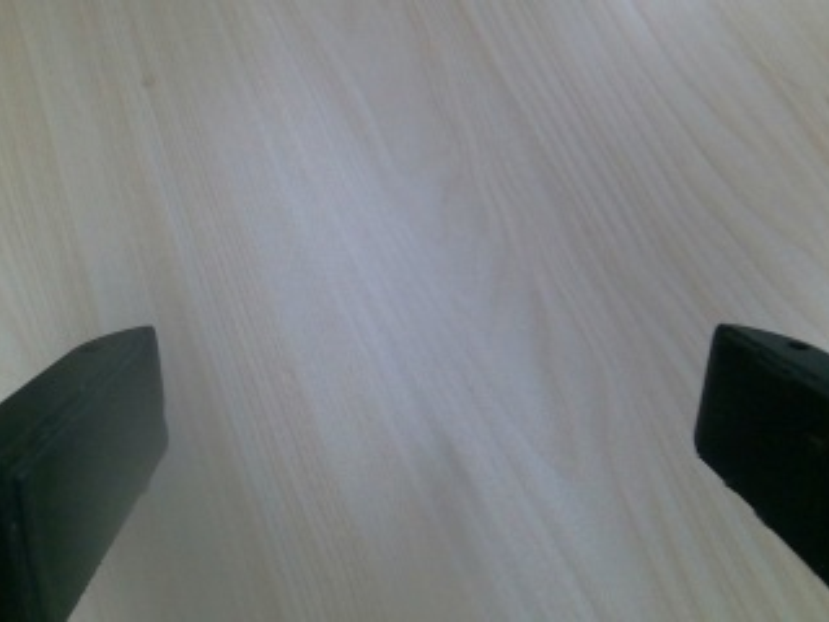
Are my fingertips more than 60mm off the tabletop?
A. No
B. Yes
B.
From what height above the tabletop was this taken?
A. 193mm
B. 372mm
A.
